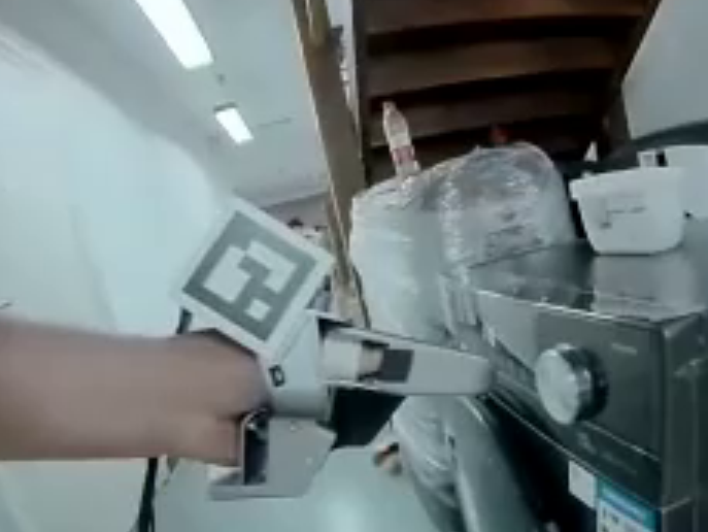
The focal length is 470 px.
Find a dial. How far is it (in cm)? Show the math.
Position in the image: (573, 381)
Edge pixels: (557, 345), (582, 418)
Size in the image = sqrt((582 - 557)^2 + (418 - 345)^2) = 77 px
True size: about 6.2 cm
Depth = focal length * true size / size in the image = 470 * 6.2 / 77 = 37.8 cm
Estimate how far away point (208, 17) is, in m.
2.453
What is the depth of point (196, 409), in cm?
24.1
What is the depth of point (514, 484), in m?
0.473
